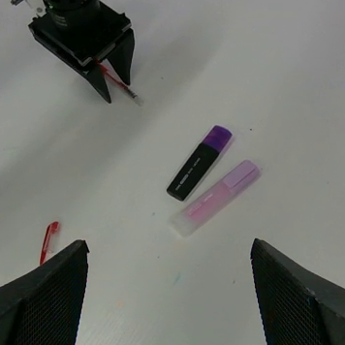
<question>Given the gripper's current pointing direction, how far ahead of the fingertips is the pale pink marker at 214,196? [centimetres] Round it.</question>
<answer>Approximately 19 centimeters</answer>
